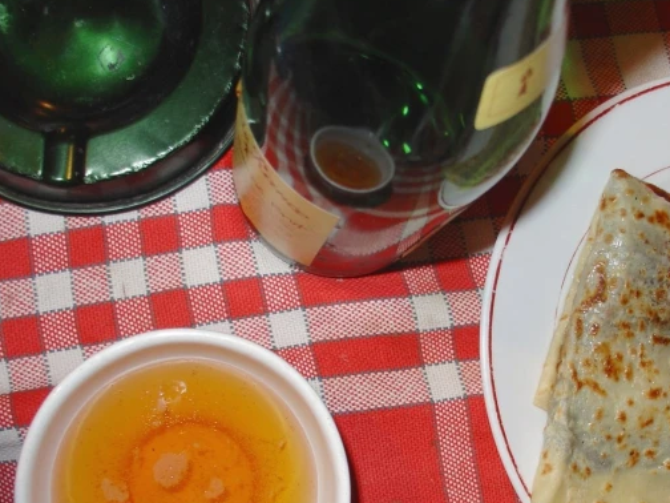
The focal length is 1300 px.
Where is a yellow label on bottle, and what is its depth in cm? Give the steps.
Pixel: (277, 201)
Edge pixels: (237, 107), (314, 258)
Size in pixels = √((314 − 237)² + (258 − 107)²) = 169 px
Real size ≈ 5.9 cm
Depth = focal length × real size ÷ size in pixels = 1300 × 5.9 ÷ 169 = 45.4 cm
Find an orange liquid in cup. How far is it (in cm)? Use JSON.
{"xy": [184, 491], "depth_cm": 45.7}
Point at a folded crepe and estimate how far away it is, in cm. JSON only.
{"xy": [662, 381], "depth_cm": 50.0}
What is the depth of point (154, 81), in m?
0.475
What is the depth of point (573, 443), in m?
0.491
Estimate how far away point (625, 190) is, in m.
0.492
